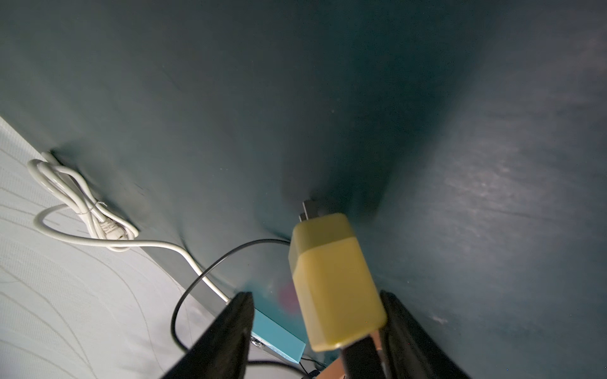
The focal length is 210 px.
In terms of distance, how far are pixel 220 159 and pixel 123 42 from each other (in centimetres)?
6.9

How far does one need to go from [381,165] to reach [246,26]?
70mm

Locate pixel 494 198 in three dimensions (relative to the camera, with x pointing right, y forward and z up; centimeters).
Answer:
(6.7, 7.5, -0.4)

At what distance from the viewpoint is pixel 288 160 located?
108 mm

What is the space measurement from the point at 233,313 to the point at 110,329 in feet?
2.18

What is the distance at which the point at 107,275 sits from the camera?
1.611ft

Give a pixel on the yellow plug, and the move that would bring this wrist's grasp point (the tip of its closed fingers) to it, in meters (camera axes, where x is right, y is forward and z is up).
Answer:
(331, 282), offset (0.009, -0.014, 0.017)

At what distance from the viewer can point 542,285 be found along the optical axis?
89 millimetres

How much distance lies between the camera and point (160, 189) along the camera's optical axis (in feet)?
0.68

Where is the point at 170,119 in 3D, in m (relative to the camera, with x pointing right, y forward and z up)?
(-0.082, 0.129, 0.038)

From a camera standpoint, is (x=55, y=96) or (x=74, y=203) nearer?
(x=55, y=96)

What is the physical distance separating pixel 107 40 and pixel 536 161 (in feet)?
0.62

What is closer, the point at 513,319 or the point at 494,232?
the point at 494,232

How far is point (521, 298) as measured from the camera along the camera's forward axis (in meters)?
0.10

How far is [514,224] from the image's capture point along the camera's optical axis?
78mm

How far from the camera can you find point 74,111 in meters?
0.18

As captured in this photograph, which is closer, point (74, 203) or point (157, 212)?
point (157, 212)

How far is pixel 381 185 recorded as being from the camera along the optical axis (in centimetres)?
9.3
